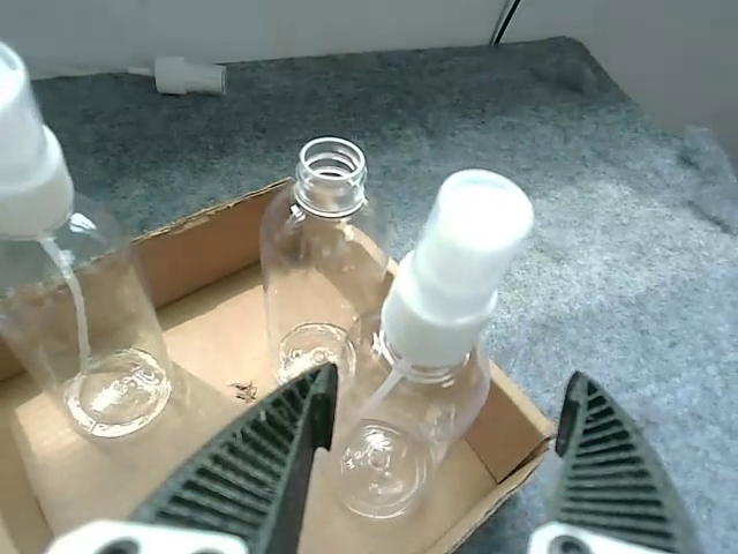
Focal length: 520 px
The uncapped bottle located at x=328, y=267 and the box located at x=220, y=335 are 87 millimeters apart.
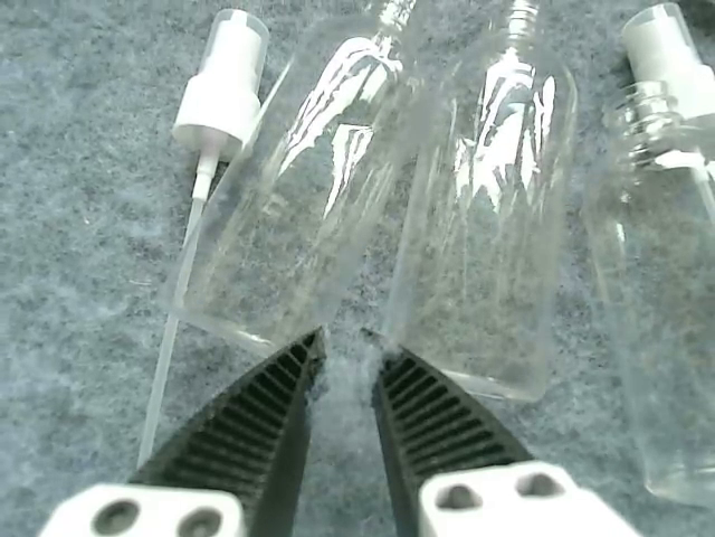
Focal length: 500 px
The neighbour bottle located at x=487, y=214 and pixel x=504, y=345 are 40 millimeters apart.
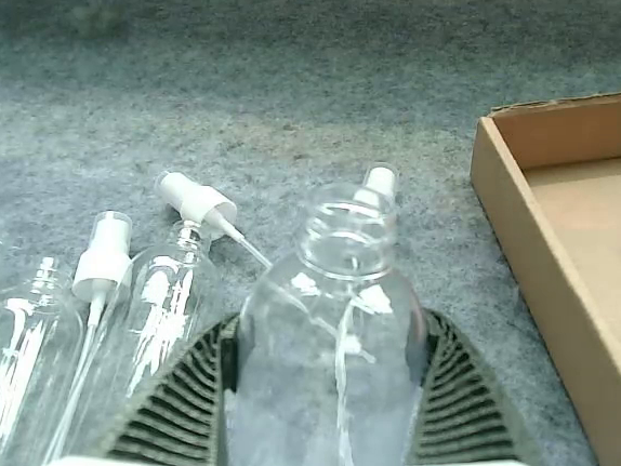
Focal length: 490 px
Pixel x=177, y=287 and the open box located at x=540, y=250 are 142 millimeters apart.
